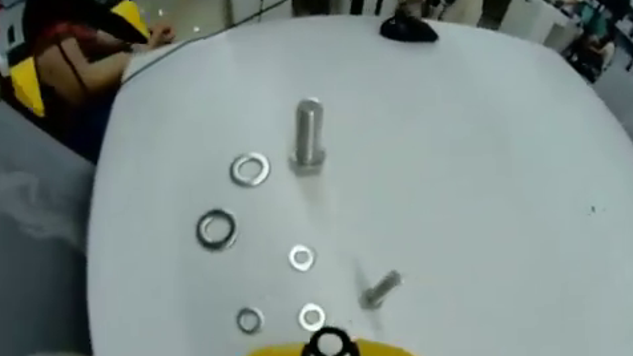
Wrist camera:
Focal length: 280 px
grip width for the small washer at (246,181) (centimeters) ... 4
